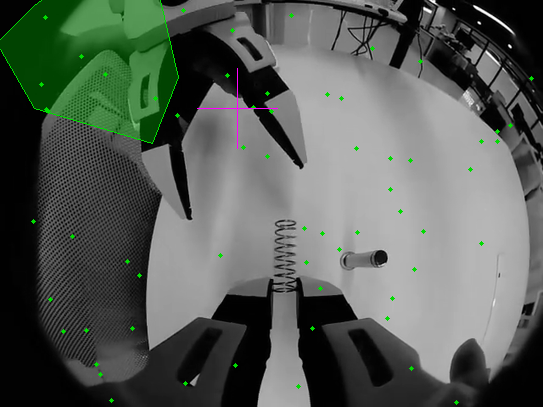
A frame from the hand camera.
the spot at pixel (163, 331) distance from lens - 122 mm.
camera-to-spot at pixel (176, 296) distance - 138 mm.
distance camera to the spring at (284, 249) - 154 mm.
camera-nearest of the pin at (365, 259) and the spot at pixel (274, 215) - The pin at (365, 259).
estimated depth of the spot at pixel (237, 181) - 178 mm.
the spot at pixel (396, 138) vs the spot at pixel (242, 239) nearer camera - The spot at pixel (242, 239).
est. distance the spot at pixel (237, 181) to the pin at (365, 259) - 136 mm.
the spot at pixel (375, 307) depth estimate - 132 mm.
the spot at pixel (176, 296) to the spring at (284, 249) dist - 117 mm.
